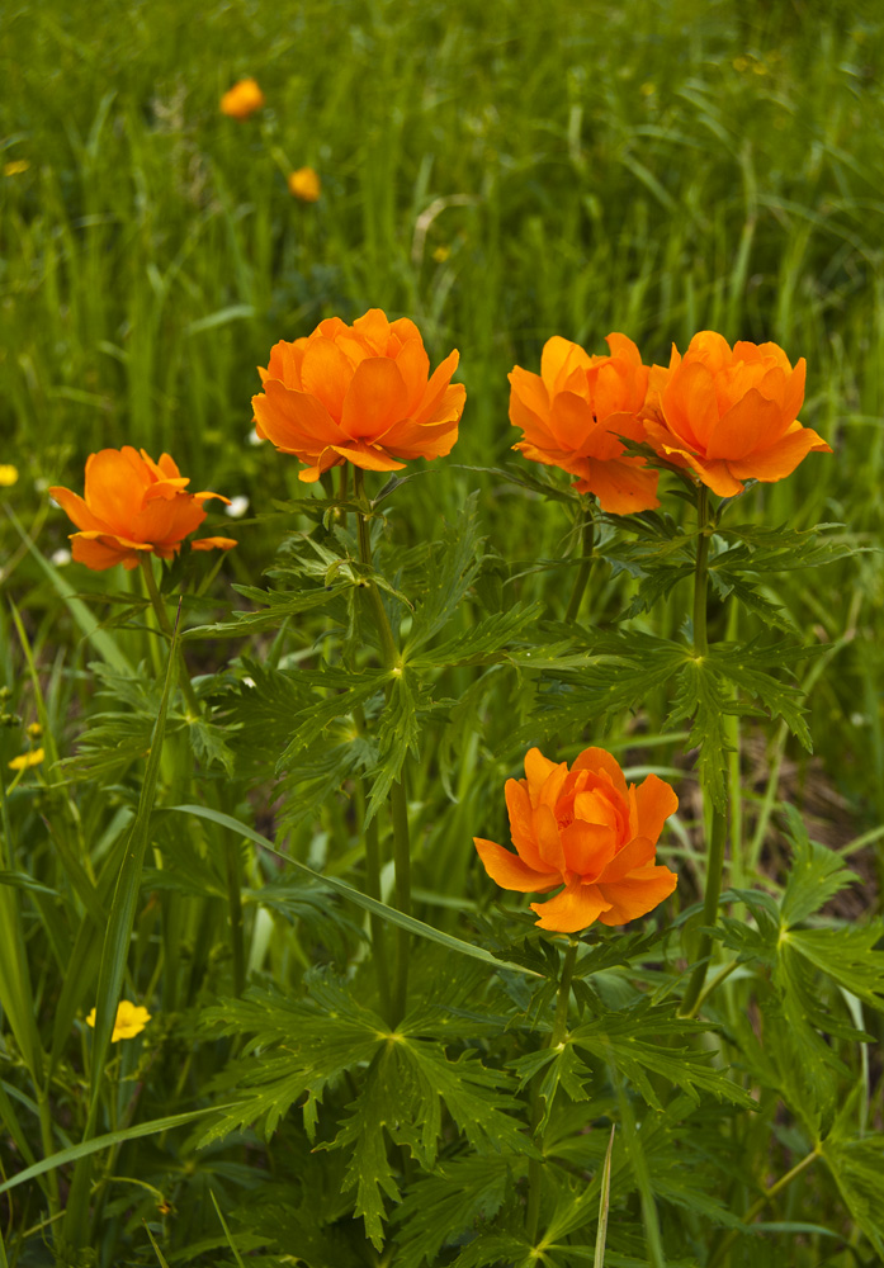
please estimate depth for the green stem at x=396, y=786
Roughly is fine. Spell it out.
Three hundred ninety-three millimetres
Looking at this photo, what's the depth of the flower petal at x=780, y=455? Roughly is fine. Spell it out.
Three hundred eighty-two millimetres
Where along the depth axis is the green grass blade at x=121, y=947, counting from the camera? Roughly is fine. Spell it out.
Four hundred three millimetres
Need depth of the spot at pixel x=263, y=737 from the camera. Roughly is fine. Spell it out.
Four hundred ten millimetres
